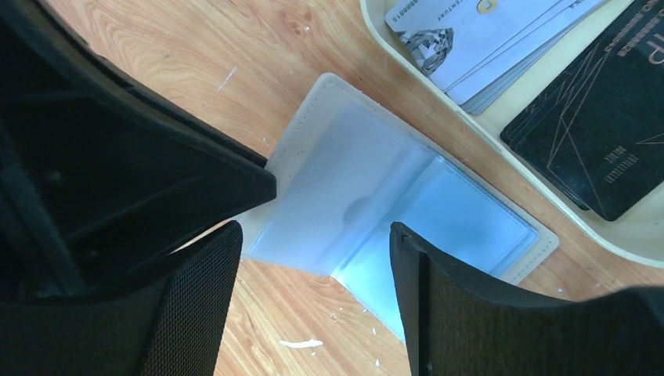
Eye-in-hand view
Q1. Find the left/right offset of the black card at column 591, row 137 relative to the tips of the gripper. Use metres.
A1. 0.126 metres to the right

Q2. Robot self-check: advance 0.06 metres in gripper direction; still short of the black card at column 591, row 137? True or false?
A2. false

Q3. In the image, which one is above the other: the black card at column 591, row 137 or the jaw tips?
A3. the black card at column 591, row 137

